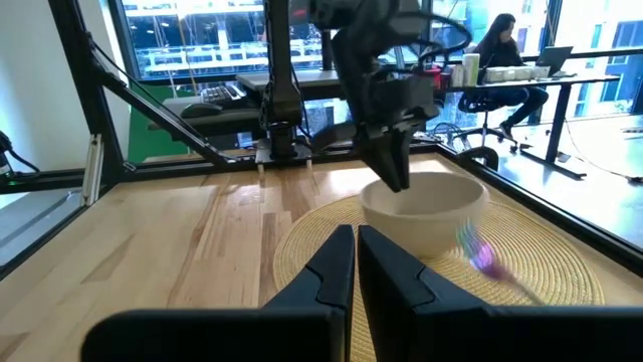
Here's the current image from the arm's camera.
Input: my fingertips and the bowl at pixel (407,221), less than 61 cm apart? True or false?
Output: true
Input: Quick check: fingertips to the fork at pixel (478,250), along the approach axis, how far? No need to be exact.
Output: 25 cm
Input: Relative to the gripper, how far over to the left or right is the fork at pixel (478,250)? No need to be exact.
Output: 18 cm right
